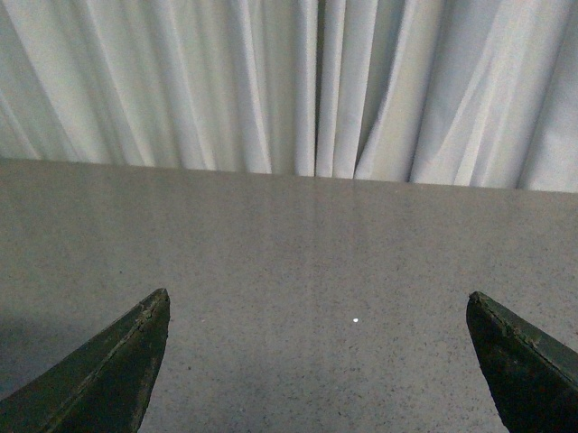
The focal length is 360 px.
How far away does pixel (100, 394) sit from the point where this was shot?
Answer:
Its depth is about 0.069 m.
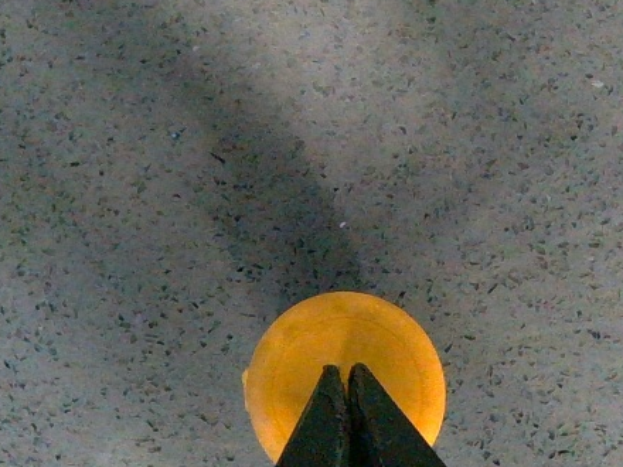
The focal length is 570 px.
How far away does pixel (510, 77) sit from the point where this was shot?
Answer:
Its depth is about 0.201 m.
